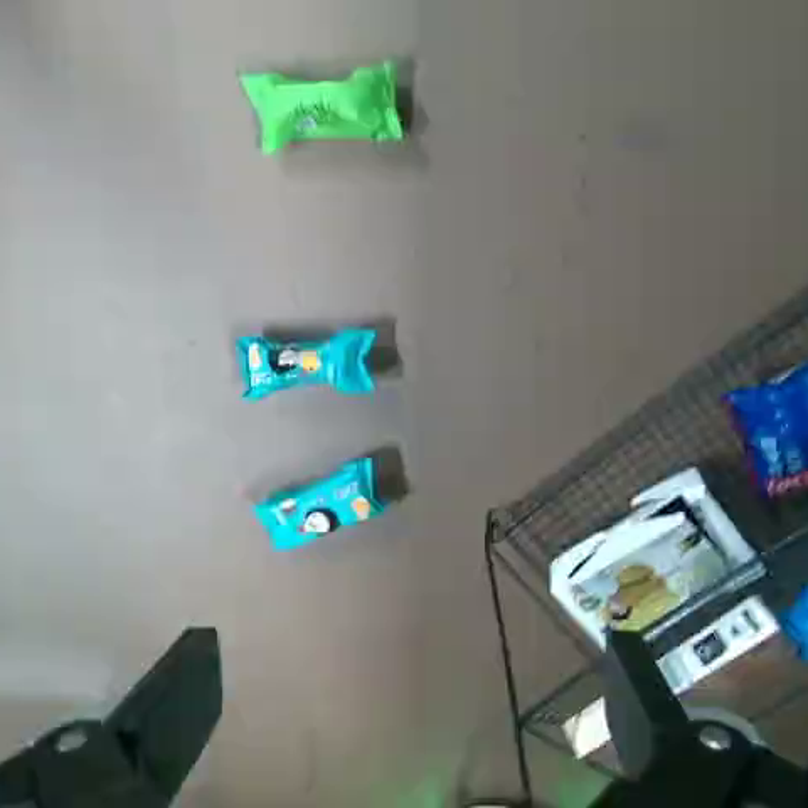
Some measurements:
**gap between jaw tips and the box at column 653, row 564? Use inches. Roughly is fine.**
Straight-line range from the fingertips to the box at column 653, row 564: 17 inches.

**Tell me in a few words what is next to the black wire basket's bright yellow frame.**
The frame is black, not yellow.

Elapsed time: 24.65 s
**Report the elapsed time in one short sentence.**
The elapsed time is 24.65 s.

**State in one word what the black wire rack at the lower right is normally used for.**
Storage

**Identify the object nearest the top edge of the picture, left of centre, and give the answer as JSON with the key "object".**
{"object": "green wrapped snack packet"}

